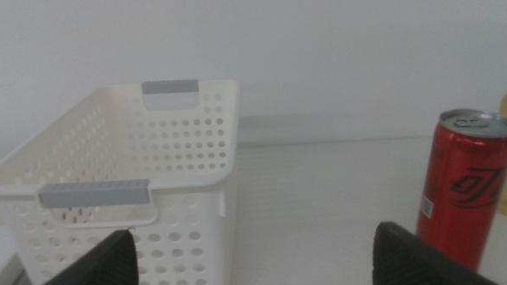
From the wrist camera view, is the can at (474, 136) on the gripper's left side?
no
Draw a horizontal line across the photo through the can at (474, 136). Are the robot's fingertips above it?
No.
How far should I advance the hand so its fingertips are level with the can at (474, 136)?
Close to 161 millimeters.
